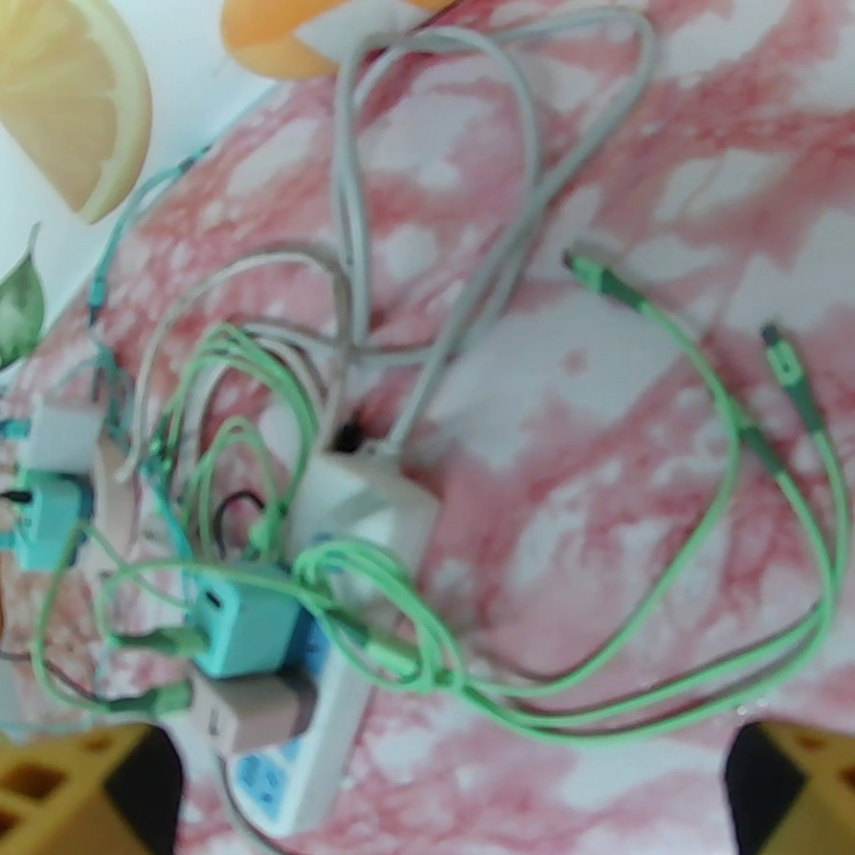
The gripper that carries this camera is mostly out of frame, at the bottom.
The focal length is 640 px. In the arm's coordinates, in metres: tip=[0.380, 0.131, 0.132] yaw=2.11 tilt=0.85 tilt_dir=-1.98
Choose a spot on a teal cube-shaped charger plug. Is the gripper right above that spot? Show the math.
Teal cube-shaped charger plug: pixel (247, 620)
Going straight down, the gripper lands at: (679, 666)
Error right in the image ~ -0.136 m
Error up in the image ~ 0.017 m
Image right, in the arm's axes = (cos(yaw), sin(yaw)) = (cos(2.11), sin(2.11)) = (-0.513, 0.858)
Image up, in the arm's axes = (-sin(yaw), cos(yaw)) = (-0.858, -0.513)
Move = error right * image right + error up * image up = -0.136 * (-0.513, 0.858) + 0.017 * (-0.858, -0.513) = (0.055, -0.125) m
Goal = tip + move = (0.380, 0.131) + (0.055, -0.125) = (0.435, 0.006) m
Distance to move = sqrt(0.055**2 + (-0.125)**2) = 0.137 m
Lined up (within 0.02 m)? 0.137 >= 0.02, so no
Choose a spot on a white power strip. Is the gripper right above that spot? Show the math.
White power strip: pixel (285, 788)
Going straight down, the gripper lands at: (679, 666)
Error right in the image ~ -0.165 m
Error up in the image ~ -0.066 m
Image right, in the arm's axes = (cos(yaw), sin(yaw)) = (cos(2.11), sin(2.11)) = (-0.513, 0.858)
Image up, in the arm's axes = (-sin(yaw), cos(yaw)) = (-0.858, -0.513)
Move = error right * image right + error up * image up = -0.165 * (-0.513, 0.858) + (-0.066) * (-0.858, -0.513) = (0.141, -0.108) m
Goal = tip + move = (0.380, 0.131) + (0.141, -0.108) = (0.521, 0.023) m
Distance to move = sqrt(0.141**2 + (-0.108)**2) = 0.178 m
Lined up (within 0.02 m)? 0.178 >= 0.02, so no
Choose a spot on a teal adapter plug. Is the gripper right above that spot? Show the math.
Teal adapter plug: pixel (59, 502)
Going straight down, the gripper lands at: (679, 666)
Error right in the image ~ -0.357 m
Error up in the image ~ 0.075 m
Image right, in the arm's axes = (cos(yaw), sin(yaw)) = (cos(2.11), sin(2.11)) = (-0.513, 0.858)
Image up, in the arm's axes = (-sin(yaw), cos(yaw)) = (-0.858, -0.513)
Move = error right * image right + error up * image up = -0.357 * (-0.513, 0.858) + 0.075 * (-0.858, -0.513) = (0.119, -0.345) m
Goal = tip + move = (0.380, 0.131) + (0.119, -0.345) = (0.499, -0.214) m
Distance to move = sqrt(0.119**2 + (-0.345)**2) = 0.365 m
Lined up (within 0.02 m)? 0.365 >= 0.02, so no
